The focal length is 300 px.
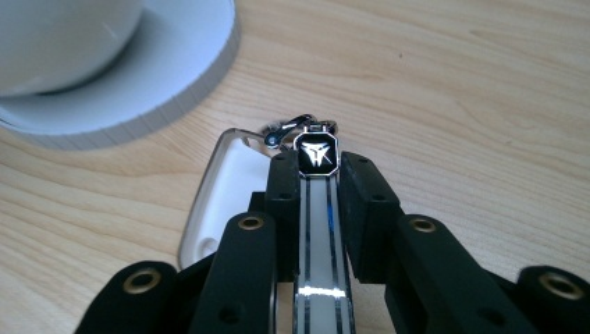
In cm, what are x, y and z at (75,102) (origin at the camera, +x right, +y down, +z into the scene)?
(-12.1, -3.6, 16.6)

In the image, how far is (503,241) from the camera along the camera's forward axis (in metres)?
0.134

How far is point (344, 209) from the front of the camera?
94 millimetres

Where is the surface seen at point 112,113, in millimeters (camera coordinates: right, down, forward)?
(-97, -28, 160)

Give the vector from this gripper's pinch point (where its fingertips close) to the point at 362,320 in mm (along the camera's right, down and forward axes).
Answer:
(19, 56, 10)

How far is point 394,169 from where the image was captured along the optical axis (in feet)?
0.502

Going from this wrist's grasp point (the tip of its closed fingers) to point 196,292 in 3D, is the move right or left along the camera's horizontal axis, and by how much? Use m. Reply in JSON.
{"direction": "left", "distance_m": 0.030}

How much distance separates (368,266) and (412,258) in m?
0.019

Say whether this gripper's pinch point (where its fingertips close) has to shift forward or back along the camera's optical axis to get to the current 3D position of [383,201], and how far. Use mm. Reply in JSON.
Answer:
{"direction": "back", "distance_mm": 38}

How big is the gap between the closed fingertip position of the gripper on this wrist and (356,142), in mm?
58

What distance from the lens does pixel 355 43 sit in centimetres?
19.6

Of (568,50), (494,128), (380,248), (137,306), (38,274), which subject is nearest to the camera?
(137,306)

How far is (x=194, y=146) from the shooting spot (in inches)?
6.49

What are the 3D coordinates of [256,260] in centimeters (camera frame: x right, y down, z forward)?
(-0.7, 1.9, 5.9)

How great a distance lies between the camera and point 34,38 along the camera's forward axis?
121 mm

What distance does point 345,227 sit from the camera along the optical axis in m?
0.092

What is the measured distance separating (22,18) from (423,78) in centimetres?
19.2

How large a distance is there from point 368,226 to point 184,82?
13.6 centimetres

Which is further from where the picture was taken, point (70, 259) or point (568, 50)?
point (568, 50)

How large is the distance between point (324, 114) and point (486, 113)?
0.292 feet

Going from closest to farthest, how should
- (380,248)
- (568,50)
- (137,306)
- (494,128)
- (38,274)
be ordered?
(137,306)
(380,248)
(38,274)
(494,128)
(568,50)

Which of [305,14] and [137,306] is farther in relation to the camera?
[305,14]

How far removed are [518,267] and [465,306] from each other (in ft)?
0.352

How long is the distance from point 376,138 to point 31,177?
187mm

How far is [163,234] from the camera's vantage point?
143 millimetres

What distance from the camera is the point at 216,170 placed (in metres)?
0.147
